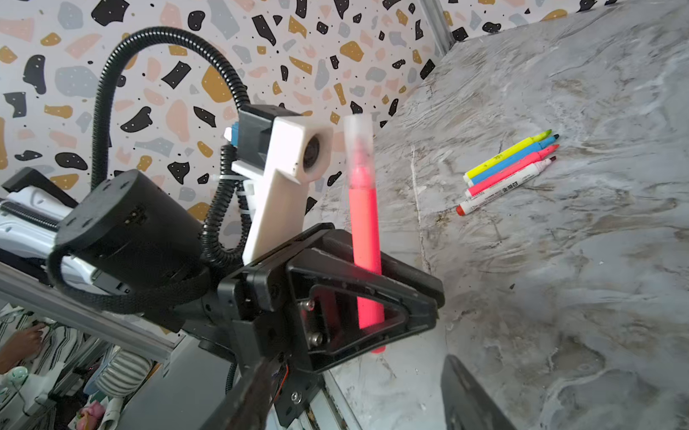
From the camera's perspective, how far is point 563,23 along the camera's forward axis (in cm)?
50.4

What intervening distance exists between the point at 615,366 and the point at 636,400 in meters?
0.021

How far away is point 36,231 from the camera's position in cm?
28.8

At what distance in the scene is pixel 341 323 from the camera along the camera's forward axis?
0.569 feet

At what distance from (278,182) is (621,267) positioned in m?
0.300

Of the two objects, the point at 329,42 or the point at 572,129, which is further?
the point at 329,42

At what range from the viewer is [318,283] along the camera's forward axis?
15.4cm

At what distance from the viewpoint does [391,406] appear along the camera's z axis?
29.6 cm

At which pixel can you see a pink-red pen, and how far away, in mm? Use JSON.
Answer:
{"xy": [367, 238], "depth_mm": 153}

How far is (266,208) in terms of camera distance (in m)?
0.163

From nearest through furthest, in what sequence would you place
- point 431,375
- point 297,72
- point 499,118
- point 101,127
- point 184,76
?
1. point 101,127
2. point 431,375
3. point 499,118
4. point 184,76
5. point 297,72

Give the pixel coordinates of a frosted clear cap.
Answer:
[358,146]

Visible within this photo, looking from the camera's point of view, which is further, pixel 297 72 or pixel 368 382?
pixel 297 72

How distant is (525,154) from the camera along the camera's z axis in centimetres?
36.6

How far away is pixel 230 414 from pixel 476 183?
0.392 m

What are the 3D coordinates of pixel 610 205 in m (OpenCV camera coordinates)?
(0.269, -0.009, 0.278)

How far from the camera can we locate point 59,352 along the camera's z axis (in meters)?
1.062

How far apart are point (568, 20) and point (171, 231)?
70.4 centimetres

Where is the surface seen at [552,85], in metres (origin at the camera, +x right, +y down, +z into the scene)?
(0.325, -0.189, 0.427)
